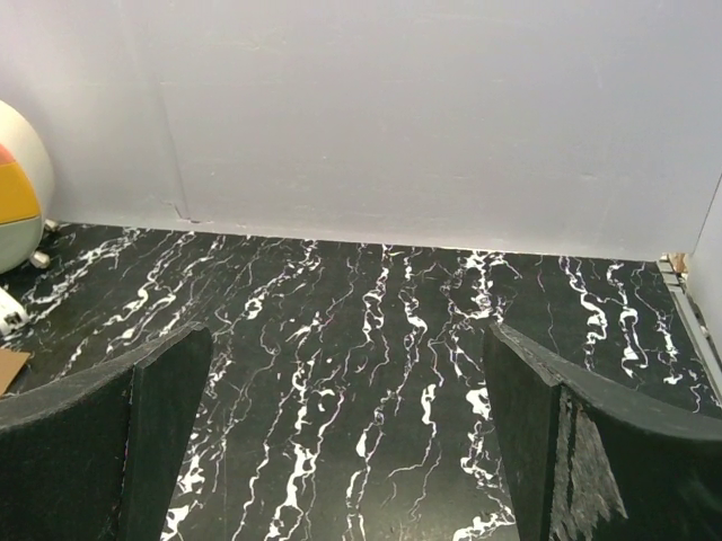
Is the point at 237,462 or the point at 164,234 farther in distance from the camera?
the point at 164,234

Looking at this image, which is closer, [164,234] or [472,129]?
[472,129]

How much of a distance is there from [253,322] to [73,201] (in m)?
0.50

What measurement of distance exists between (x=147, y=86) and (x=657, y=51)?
2.273 feet

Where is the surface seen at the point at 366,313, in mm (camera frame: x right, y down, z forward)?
(6, 56, 628)

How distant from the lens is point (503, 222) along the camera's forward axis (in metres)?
0.72

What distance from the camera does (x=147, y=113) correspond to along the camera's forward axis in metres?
0.77

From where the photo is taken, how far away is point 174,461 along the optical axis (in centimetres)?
12.3

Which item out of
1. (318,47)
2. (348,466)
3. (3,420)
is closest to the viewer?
(3,420)

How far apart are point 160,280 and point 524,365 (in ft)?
2.28

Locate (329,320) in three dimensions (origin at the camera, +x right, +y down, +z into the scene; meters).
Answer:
(-0.039, 0.064, 0.624)

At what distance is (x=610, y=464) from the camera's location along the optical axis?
7.3 centimetres

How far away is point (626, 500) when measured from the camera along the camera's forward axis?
69mm

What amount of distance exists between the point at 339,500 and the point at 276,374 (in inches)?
6.69

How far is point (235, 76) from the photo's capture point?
2.296 ft

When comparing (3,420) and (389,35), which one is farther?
(389,35)

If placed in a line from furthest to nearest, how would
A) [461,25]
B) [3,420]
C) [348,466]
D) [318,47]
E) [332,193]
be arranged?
[332,193]
[318,47]
[461,25]
[348,466]
[3,420]

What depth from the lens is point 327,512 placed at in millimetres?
416

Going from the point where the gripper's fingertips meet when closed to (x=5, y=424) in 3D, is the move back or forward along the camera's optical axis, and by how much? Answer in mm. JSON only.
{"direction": "back", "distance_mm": 78}

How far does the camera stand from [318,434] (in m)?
0.48

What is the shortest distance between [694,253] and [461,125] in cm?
37.5

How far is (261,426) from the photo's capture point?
494 millimetres

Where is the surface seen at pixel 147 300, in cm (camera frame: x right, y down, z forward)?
(-29.7, 4.2, 68.1)

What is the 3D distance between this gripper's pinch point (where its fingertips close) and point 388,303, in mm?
496

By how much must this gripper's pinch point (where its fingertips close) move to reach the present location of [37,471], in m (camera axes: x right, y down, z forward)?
(-0.042, 0.011, -0.077)

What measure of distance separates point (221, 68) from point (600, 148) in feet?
1.75

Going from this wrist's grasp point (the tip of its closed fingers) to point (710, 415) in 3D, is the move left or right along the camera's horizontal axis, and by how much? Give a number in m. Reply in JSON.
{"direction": "right", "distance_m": 0.349}
